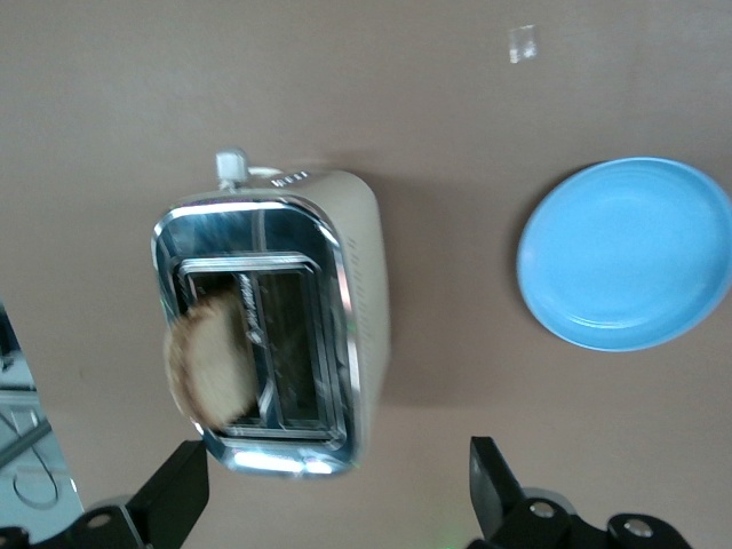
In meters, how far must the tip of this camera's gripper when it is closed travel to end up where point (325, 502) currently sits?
0.539

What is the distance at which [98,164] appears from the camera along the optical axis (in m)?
0.511

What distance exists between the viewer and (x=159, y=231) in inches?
12.80

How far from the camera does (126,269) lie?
1.810ft

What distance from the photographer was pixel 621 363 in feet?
1.615

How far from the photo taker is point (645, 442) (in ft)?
1.704

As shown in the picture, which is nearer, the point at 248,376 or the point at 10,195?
the point at 248,376

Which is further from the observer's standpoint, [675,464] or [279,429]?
[675,464]

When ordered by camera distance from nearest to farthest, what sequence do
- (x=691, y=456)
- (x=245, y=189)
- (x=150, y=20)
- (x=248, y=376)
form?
(x=245, y=189)
(x=248, y=376)
(x=150, y=20)
(x=691, y=456)

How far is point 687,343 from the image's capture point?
0.473m

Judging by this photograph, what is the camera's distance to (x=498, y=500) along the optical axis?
11.5 cm

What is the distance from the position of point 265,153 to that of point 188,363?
25.8 centimetres

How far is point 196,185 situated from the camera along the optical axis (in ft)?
1.642

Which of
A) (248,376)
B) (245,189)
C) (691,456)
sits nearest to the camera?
(245,189)

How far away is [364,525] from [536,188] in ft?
1.703

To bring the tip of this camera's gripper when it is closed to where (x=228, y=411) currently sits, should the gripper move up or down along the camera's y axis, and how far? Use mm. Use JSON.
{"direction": "down", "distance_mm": 42}

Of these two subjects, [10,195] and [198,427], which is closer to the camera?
[198,427]

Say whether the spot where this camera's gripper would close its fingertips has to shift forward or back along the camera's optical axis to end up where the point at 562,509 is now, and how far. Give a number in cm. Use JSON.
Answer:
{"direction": "back", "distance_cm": 5.9}

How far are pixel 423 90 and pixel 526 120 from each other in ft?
0.340

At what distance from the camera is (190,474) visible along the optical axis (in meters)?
0.136

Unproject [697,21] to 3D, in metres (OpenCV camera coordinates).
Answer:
(0.281, -0.222, 0.379)

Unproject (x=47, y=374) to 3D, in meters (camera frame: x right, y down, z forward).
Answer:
(-0.464, 0.137, 0.632)

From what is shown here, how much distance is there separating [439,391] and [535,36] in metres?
0.392

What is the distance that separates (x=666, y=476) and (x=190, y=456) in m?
0.600

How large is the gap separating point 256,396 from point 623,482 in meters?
0.470

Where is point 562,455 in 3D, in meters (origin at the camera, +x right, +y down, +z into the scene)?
(0.238, 0.218, 0.544)

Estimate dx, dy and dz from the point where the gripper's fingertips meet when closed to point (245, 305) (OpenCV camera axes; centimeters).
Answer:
(-8.4, -4.2, 17.2)
